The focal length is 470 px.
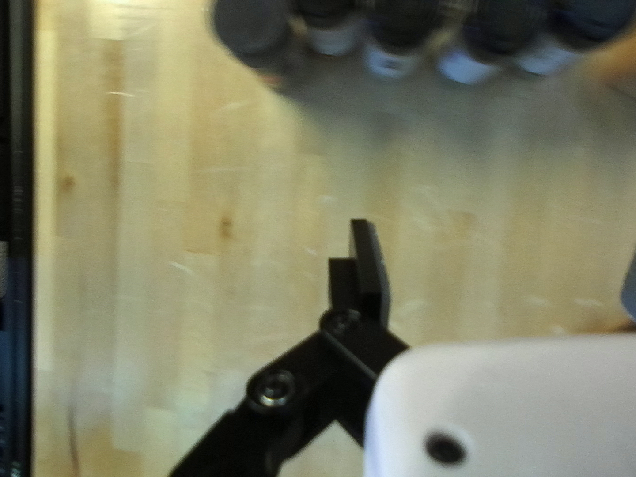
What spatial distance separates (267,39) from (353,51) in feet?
0.396

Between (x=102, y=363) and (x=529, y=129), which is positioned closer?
(x=529, y=129)

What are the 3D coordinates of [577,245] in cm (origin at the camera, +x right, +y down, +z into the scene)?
(19.8, 0.6, 35.6)

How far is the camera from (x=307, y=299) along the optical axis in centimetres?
37.8

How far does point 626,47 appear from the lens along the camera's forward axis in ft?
1.090

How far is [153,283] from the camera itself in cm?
38.5

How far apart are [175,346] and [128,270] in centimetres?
7.4

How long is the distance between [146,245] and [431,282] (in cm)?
23.2

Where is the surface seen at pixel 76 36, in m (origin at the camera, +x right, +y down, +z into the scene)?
(-0.188, -0.157, 0.361)

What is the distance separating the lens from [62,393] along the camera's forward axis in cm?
40.6

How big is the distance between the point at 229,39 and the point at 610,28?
7.73 inches

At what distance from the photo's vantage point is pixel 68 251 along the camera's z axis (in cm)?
38.6

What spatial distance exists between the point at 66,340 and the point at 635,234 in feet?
1.525

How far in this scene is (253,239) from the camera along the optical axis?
0.374 metres

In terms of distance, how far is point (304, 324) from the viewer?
14.99 inches

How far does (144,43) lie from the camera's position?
35.8 centimetres

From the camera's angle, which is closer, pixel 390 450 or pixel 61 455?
pixel 390 450

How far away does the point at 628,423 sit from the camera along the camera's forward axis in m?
0.066

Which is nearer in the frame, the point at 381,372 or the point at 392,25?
the point at 381,372

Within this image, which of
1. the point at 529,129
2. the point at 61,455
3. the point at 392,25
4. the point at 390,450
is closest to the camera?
the point at 390,450

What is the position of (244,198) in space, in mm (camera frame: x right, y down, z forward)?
(-58, -31, 370)

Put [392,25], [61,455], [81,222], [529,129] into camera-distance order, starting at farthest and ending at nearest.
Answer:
[61,455], [81,222], [529,129], [392,25]

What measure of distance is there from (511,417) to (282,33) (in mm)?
227
